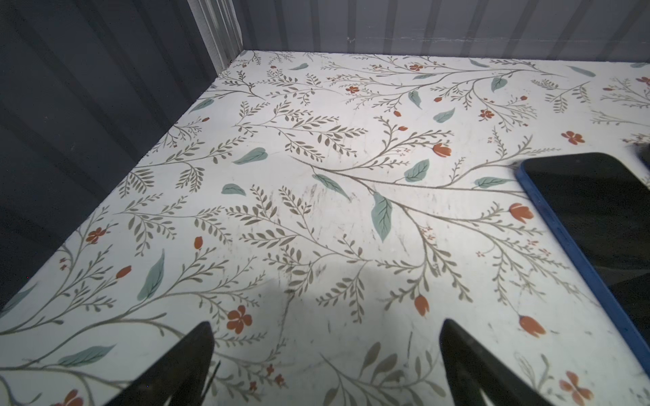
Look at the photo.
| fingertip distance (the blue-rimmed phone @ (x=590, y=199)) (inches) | 7.7 |
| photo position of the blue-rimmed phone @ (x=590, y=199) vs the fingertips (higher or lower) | higher |
